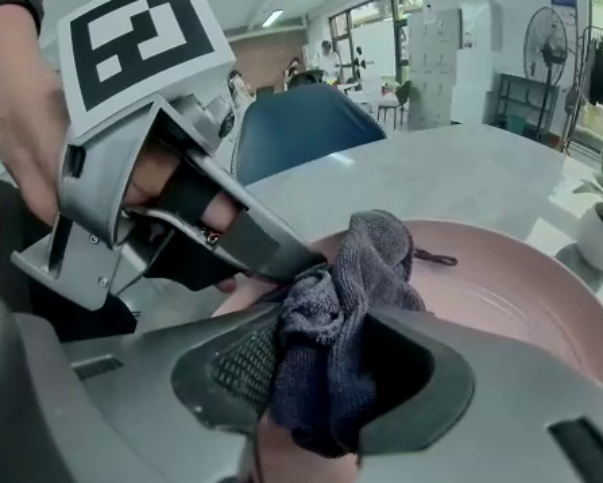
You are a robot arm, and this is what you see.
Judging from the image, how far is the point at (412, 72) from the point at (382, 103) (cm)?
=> 71 cm.
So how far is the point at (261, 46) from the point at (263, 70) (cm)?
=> 65 cm.
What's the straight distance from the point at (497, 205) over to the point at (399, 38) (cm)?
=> 475 cm.
